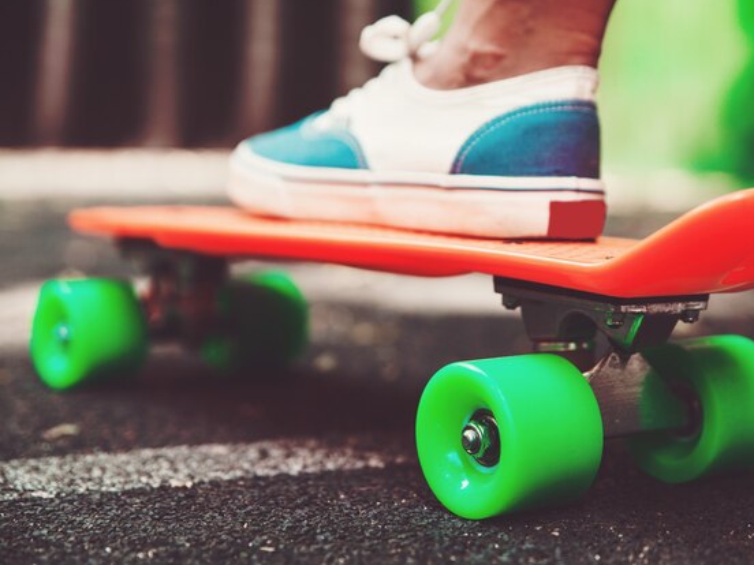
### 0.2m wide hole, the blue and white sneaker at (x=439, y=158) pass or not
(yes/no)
Yes

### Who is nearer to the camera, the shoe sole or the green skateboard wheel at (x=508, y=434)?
The green skateboard wheel

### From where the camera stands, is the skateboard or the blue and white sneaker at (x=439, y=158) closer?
The skateboard

